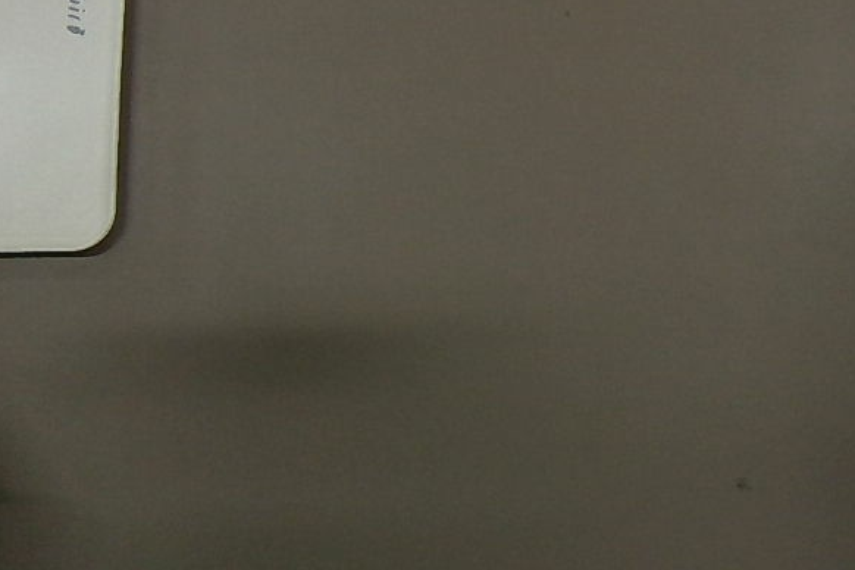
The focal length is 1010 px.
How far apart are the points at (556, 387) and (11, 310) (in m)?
0.464
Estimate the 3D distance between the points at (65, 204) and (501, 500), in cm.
44.4
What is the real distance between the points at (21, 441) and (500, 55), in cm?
51.7
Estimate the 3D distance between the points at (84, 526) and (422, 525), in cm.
27.2
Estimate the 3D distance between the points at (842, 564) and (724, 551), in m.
0.097
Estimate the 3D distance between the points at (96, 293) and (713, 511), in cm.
54.9
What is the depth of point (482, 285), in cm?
85.4
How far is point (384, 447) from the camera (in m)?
0.840
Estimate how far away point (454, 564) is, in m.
0.829
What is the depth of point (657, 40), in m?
0.880
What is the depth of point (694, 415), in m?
0.842
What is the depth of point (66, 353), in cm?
84.4
